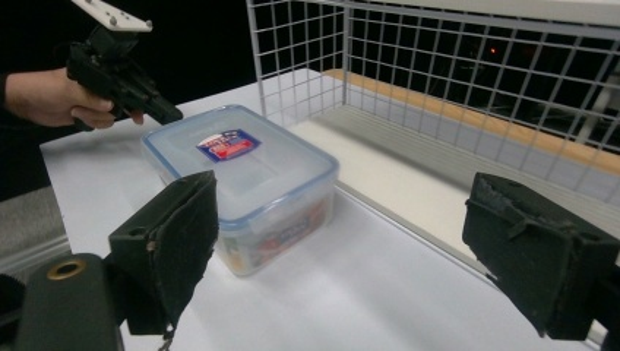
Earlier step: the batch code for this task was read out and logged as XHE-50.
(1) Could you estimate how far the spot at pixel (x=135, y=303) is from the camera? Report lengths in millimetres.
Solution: 66 millimeters
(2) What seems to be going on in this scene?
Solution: Someone seems to be using handheld grippers to handle a clear plastic box with a lid.
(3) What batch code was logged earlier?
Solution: The batch code logged earlier was XHE-50.
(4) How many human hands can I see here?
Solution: Just one
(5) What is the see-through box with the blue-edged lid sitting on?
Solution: A white tabletop
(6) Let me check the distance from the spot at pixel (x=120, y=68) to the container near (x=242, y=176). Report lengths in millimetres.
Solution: 244 millimeters
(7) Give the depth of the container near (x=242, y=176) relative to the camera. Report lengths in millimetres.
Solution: 263 millimeters
